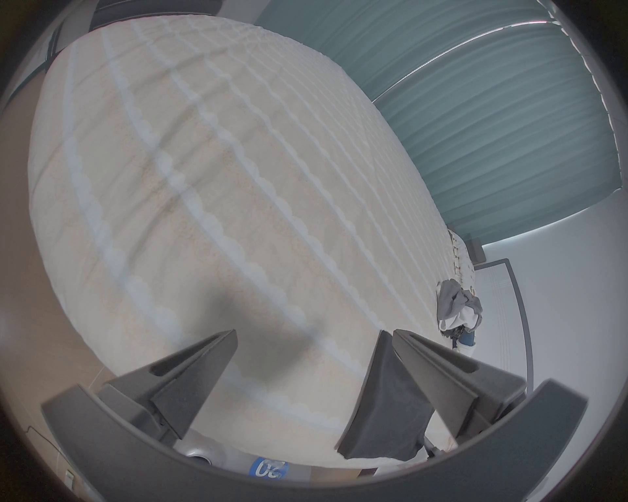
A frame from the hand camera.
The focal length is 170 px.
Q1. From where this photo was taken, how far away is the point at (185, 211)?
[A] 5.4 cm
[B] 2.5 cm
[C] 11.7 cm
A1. [C]

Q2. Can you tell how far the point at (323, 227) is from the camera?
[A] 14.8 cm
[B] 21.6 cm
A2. [B]

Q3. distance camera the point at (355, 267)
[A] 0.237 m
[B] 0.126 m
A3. [A]

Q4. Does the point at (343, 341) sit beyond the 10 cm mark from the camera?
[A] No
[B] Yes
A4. [B]

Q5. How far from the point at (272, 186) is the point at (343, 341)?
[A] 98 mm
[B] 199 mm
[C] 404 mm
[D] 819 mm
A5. [B]

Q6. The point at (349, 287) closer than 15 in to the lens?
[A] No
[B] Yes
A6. [B]

